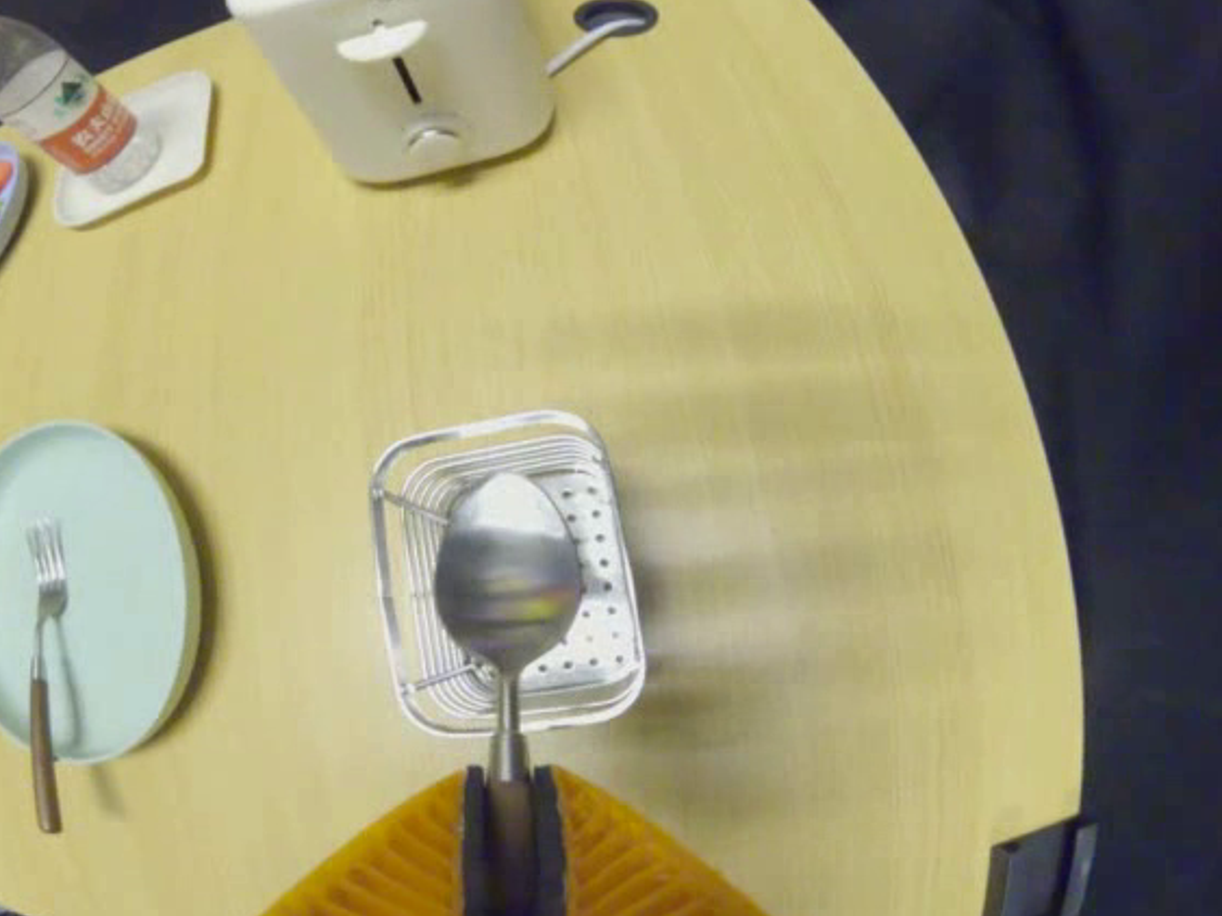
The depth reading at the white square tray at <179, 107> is 417 millimetres.
